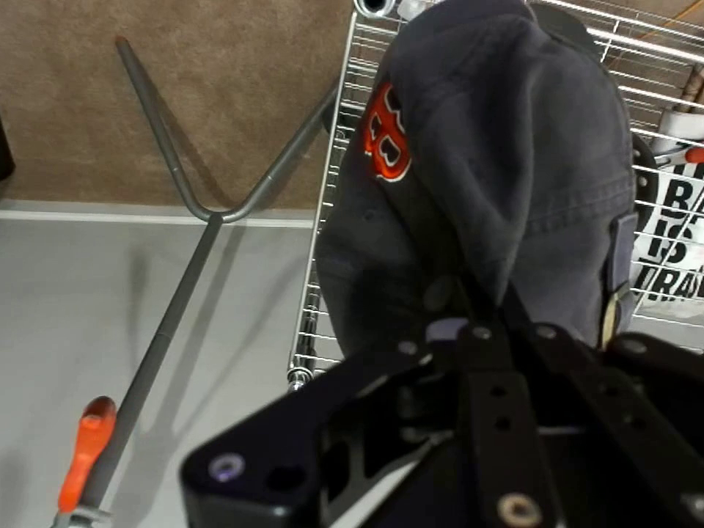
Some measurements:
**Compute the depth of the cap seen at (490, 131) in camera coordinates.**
177 millimetres

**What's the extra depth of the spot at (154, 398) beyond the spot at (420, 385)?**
861 millimetres

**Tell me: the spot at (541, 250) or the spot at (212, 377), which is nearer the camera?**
the spot at (541, 250)

